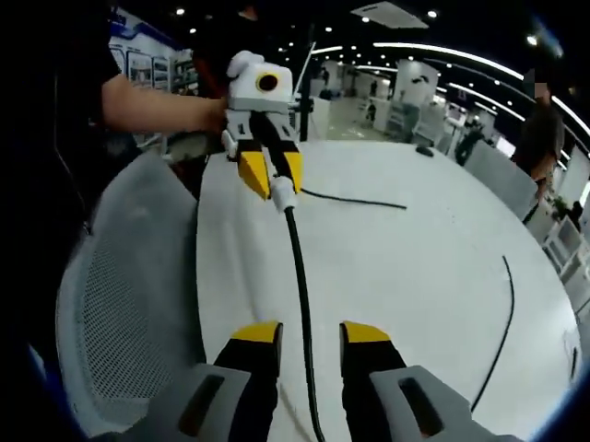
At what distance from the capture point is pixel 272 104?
200mm

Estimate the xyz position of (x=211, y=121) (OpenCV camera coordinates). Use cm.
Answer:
(-14.2, -16.8, 24.8)

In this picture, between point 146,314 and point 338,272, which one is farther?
point 338,272

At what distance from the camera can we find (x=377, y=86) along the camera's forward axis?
160.33 inches

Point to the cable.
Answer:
[300,277]

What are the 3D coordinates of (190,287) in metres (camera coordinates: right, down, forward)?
(-0.176, 0.093, 0.260)

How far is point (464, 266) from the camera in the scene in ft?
0.99

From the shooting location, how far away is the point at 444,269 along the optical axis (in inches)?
11.79

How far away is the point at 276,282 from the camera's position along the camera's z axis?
0.888 feet

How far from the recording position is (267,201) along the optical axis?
0.41 m

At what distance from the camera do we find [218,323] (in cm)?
21.5

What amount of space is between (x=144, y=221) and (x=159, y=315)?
14.2 centimetres

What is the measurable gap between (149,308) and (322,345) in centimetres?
22.2

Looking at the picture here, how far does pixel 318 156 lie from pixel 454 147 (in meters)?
3.36

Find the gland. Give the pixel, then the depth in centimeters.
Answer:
[281,195], 15.9 centimeters

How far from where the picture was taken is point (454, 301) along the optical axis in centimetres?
24.7

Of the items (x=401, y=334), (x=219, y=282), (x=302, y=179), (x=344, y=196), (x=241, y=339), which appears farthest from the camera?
(x=302, y=179)

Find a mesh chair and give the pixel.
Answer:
(121, 305)

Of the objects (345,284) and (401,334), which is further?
(345,284)

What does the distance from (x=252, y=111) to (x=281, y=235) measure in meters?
0.21
